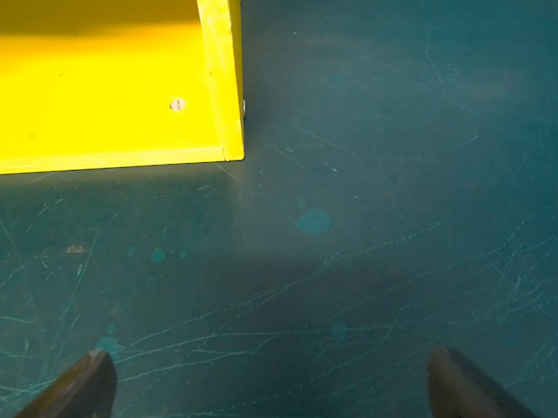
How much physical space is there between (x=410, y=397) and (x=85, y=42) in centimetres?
29.8

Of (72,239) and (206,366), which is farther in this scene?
(72,239)

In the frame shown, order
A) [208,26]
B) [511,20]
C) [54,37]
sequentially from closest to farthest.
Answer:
[208,26] < [54,37] < [511,20]

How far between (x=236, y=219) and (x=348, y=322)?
78mm

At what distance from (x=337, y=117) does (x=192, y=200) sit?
0.371 ft

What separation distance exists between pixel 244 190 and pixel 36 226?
120 millimetres

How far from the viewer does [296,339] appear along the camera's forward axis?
167 millimetres

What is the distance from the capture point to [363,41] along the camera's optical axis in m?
0.274

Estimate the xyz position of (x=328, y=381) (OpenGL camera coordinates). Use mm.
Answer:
(22, -73, -160)

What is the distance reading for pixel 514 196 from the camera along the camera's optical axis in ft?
0.697

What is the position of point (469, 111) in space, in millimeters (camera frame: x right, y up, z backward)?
(136, 66, -242)

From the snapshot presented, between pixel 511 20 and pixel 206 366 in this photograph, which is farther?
pixel 511 20

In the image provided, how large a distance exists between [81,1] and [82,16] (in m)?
0.020

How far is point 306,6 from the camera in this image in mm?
294

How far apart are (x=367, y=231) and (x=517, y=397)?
0.094 meters

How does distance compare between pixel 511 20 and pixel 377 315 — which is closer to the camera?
pixel 377 315

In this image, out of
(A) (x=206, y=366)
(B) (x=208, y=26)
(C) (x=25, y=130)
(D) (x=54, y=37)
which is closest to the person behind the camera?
(B) (x=208, y=26)

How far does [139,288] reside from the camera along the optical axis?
17.3 cm

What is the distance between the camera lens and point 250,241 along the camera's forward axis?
188 millimetres

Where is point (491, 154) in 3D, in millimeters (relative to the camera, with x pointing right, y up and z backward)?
(140, 34, -226)

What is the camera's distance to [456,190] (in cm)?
21.2

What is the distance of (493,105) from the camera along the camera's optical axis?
24.7 centimetres

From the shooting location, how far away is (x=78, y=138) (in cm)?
20.3
